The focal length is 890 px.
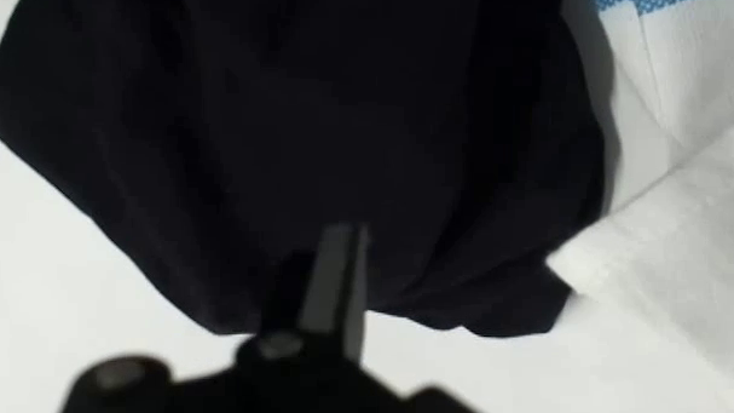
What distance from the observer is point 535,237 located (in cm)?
30.1

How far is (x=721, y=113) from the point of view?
0.845ft

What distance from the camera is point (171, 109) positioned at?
259 millimetres

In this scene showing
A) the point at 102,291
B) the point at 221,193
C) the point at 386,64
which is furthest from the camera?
the point at 102,291

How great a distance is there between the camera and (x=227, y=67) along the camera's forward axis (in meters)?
0.233

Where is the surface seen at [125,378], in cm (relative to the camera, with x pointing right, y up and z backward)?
(-2.9, -2.0, -11.0)

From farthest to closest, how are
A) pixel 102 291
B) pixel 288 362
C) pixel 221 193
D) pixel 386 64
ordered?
pixel 102 291
pixel 221 193
pixel 386 64
pixel 288 362

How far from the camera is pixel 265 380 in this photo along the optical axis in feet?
0.371

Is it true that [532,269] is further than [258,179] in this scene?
Yes

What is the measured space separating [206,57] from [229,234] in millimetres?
63

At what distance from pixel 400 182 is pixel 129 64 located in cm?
8.3

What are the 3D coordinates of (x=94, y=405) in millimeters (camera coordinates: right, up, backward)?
(-31, -23, -107)

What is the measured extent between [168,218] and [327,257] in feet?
0.467

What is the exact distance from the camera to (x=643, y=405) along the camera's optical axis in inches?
13.55

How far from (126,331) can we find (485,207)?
283mm

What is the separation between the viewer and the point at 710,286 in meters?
0.262

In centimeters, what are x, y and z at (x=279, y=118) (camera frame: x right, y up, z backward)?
(-2.3, 2.4, -24.1)

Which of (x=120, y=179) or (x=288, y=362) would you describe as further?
(x=120, y=179)

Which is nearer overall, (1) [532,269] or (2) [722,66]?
(2) [722,66]

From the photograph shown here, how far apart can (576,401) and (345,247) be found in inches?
9.57

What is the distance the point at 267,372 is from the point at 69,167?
0.784 ft

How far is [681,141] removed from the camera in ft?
0.891

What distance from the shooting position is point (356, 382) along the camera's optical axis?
0.110m
